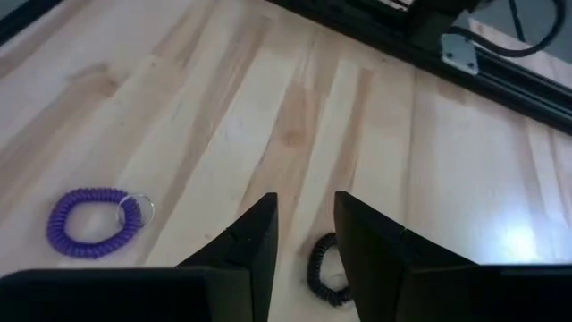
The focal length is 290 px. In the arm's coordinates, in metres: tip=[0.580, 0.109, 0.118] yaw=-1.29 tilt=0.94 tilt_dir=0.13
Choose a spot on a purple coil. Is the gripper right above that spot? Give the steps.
Purple coil: at (74, 249)
Where the gripper would land: (264, 274)
Offset right in the image ≈ -0.124 m
Offset up in the image ≈ 0.007 m
Image right, in the arm's axes = (cos(yaw), sin(yaw)) = (cos(-1.29), sin(-1.29)) = (0.277, -0.961)
Image up, in the arm's axes = (-sin(yaw), cos(yaw)) = (0.961, 0.277)
Move = offset right × image right + offset up × image up = -0.124 × (0.277, -0.961) + 0.007 × (0.961, 0.277) = (-0.028, 0.121) m
Target = tip + move = (0.580, 0.109) + (-0.028, 0.121) = (0.552, 0.230) m
Distance to move = √((-0.028)² + 0.121²) = 0.124 m
Lined up (within 0.02 m)? 0.124 ≥ 0.02, so no
